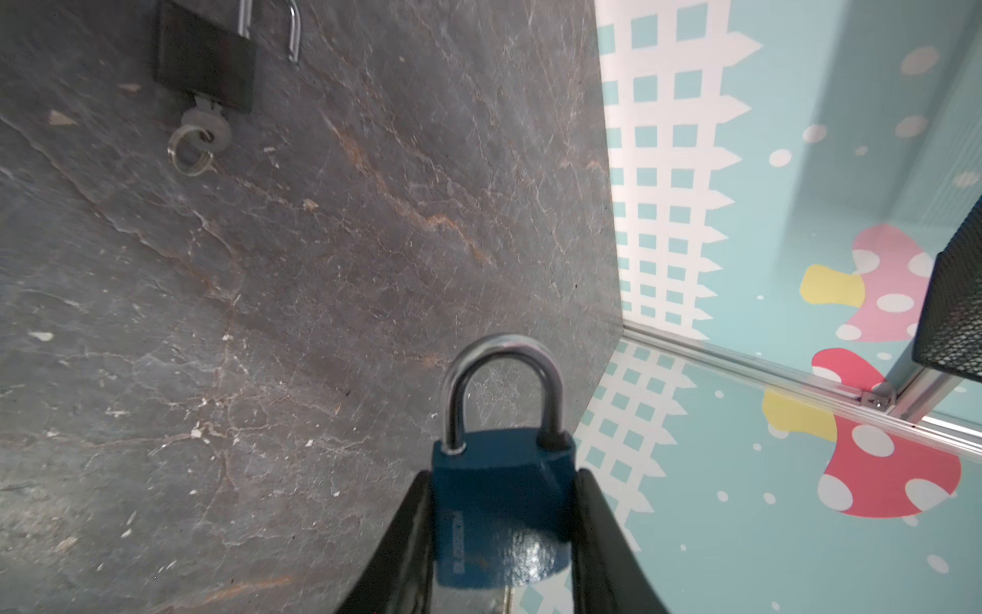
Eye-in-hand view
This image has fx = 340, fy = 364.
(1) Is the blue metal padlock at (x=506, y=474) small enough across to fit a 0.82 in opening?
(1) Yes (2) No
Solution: (2)
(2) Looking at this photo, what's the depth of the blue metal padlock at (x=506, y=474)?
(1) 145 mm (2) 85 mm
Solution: (2)
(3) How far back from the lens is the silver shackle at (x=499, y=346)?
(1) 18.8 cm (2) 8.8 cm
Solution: (2)
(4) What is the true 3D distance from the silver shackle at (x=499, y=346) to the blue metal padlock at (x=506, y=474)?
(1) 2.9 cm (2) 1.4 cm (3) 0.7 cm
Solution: (1)
